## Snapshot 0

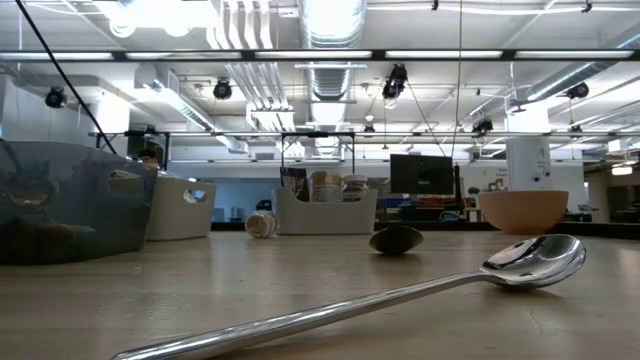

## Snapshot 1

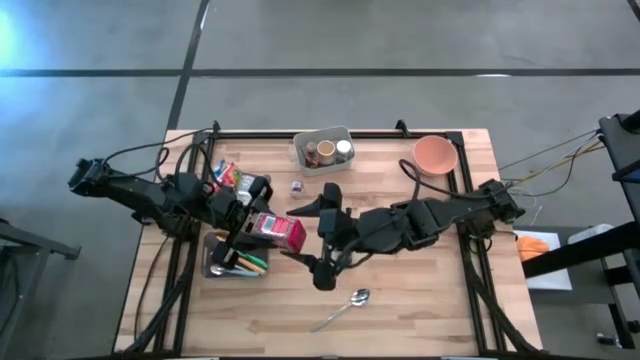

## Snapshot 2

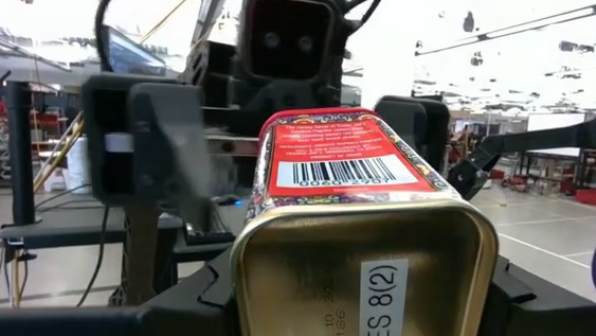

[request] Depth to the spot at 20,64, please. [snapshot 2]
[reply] About 477.8 centimeters
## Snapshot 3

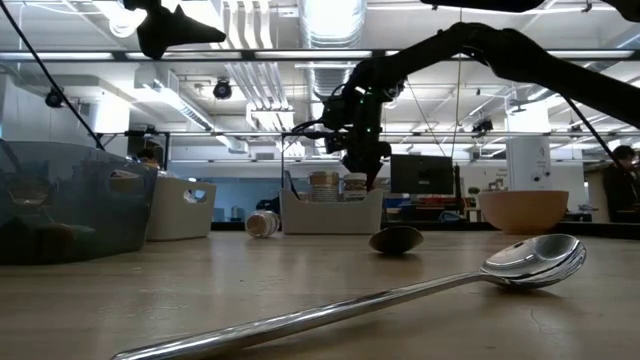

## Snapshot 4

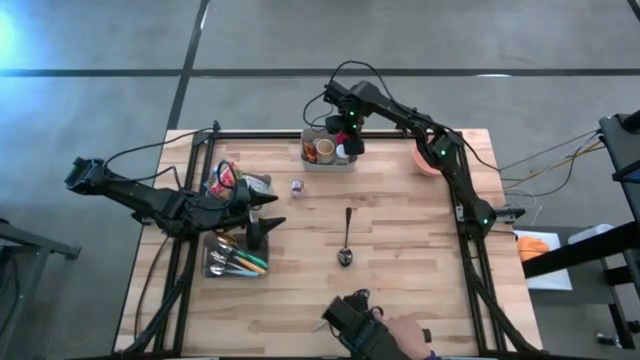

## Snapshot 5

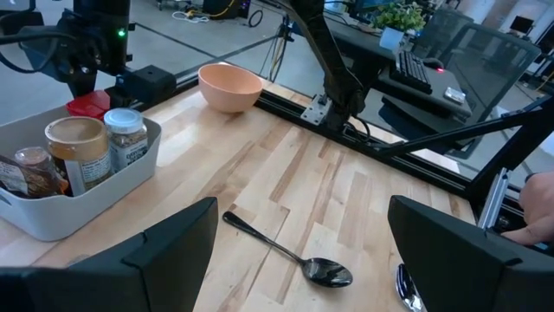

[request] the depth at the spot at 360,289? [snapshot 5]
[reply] About 39.0 centimeters
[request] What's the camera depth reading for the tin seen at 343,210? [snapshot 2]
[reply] About 6.0 centimeters
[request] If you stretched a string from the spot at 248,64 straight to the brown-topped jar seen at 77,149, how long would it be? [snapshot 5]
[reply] About 324.6 centimeters
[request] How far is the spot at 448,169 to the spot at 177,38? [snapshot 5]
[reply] About 353.5 centimeters
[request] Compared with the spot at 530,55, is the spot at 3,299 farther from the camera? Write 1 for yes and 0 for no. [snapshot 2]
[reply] 0
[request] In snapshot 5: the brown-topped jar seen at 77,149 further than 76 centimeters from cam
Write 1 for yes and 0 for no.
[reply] 0
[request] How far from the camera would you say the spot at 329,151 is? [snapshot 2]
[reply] About 8.6 centimeters
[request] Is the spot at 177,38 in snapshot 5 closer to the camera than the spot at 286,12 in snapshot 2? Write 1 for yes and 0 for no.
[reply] 0
